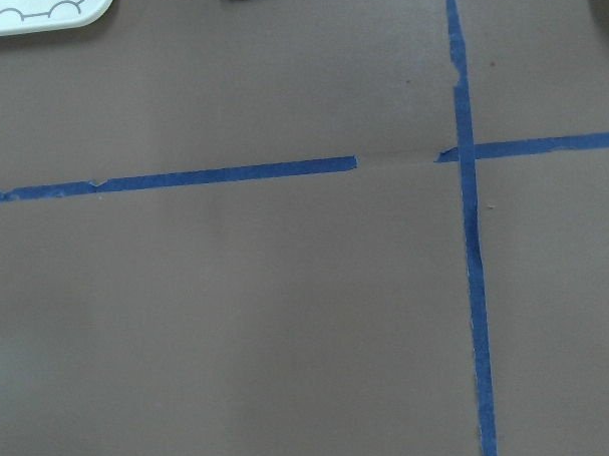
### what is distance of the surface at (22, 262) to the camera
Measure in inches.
14.0 in

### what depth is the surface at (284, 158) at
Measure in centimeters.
32.6 cm

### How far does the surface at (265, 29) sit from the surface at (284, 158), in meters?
0.095 m

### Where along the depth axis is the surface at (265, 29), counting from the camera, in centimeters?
33.2 cm

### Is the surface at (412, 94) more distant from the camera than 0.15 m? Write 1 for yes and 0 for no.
1

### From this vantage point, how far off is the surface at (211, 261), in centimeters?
33.2 cm

